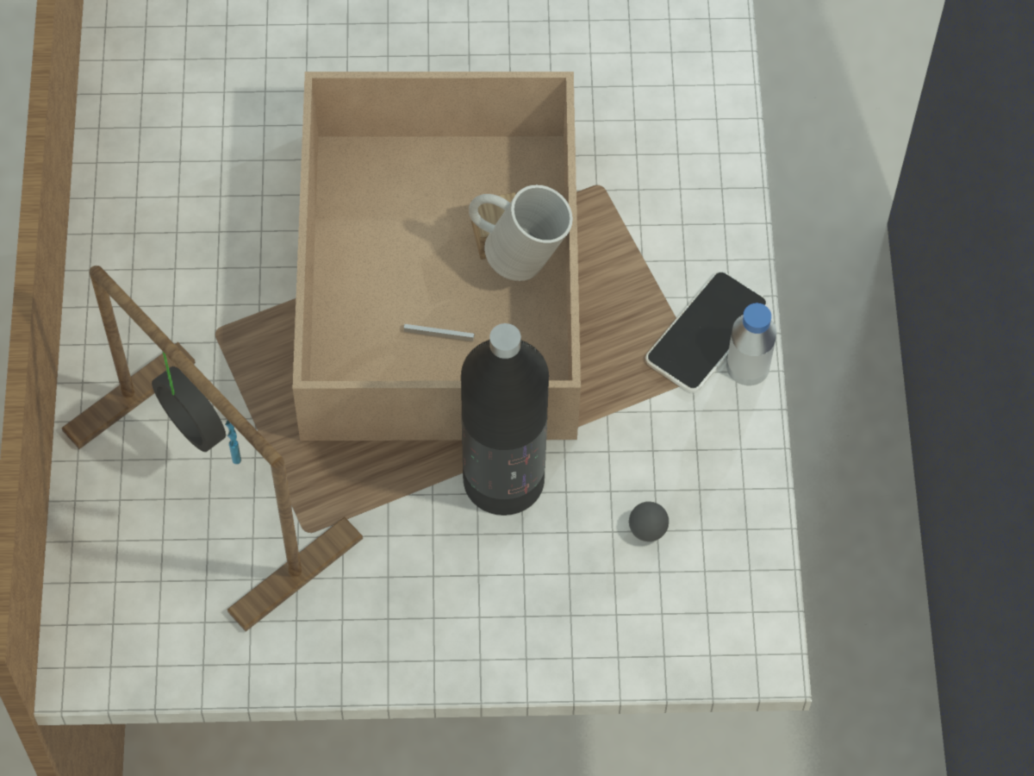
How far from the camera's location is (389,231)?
2878mm

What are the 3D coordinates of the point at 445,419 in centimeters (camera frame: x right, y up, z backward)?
(-7.6, -3.4, -271.4)

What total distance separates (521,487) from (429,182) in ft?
1.415

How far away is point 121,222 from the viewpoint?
2884 mm

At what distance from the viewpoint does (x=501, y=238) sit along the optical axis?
2.747 metres

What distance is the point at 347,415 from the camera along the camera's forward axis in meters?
2.704

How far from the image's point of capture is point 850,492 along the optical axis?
345.3cm

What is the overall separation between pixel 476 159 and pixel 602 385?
32.4 centimetres

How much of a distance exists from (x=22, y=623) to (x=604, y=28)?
100.9 centimetres

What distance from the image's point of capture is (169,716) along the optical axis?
261.7cm

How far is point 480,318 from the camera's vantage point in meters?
2.826

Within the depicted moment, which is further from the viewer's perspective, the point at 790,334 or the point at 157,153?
the point at 790,334

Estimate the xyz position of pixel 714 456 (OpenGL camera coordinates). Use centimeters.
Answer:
(21.4, -7.4, -275.2)

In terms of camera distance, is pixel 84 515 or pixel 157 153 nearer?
pixel 84 515

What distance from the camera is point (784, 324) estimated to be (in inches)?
140.76

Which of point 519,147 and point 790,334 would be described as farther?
point 790,334

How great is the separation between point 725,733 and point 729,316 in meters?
0.702

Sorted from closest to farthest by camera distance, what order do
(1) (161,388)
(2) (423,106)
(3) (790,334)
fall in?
(1) (161,388), (2) (423,106), (3) (790,334)

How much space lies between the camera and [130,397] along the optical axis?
276.5cm

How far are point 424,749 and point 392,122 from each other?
0.850 m

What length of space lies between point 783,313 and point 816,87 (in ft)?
1.283

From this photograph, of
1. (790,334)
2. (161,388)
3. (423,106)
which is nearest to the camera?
(161,388)

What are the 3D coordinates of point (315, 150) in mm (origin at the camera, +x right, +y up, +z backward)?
(-229, 270, -2892)
